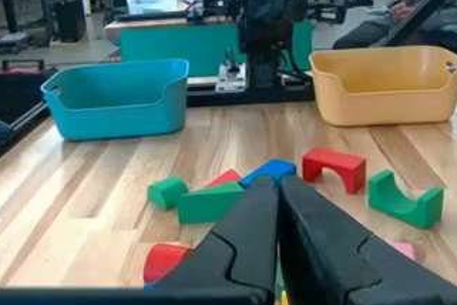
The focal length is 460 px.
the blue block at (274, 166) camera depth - 48.0 centimeters
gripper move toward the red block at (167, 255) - Left: 6.7 centimeters; down: 17.4 centimeters; forward: 21.3 centimeters
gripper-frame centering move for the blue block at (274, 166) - Right: 2.6 centimeters; down: 15.5 centimeters
